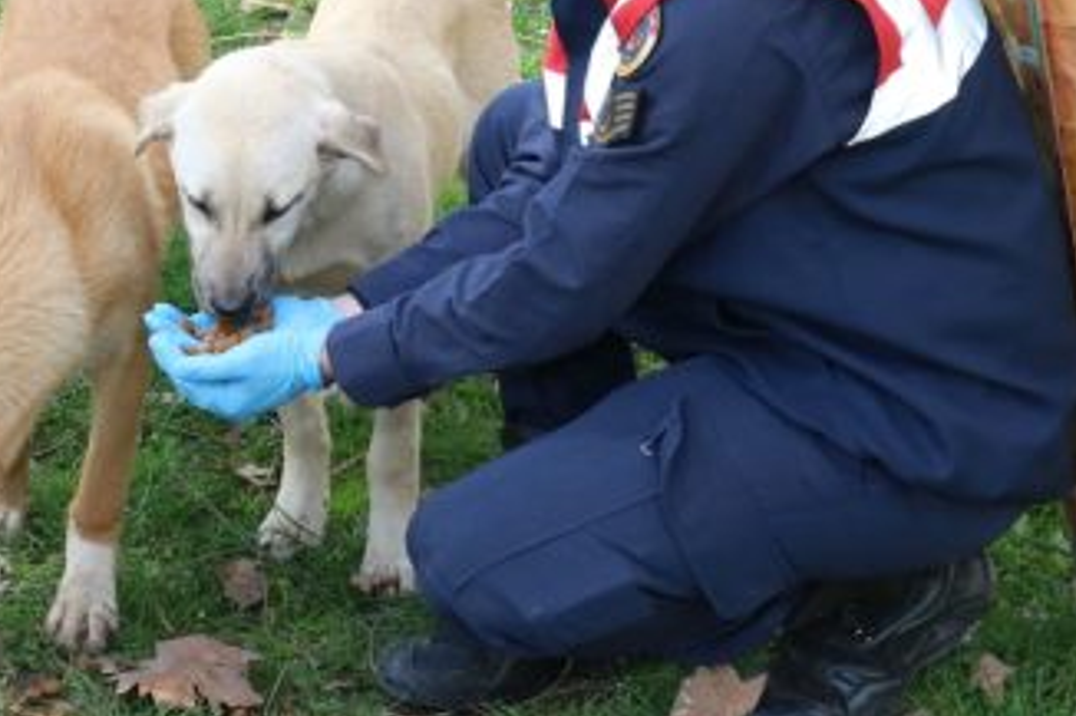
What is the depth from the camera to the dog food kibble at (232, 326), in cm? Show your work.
Opposite edges: (182, 327), (270, 314)
Physical size across the line of sight ≈ 17.0 cm
Size in the image = √((270 - 182)² + (327 - 314)²) = 89 px
Focal length ≈ 2370 px
Distance = focal length × physical size / size in the image = 2370 × 17.0 / 89 = 452.7 cm
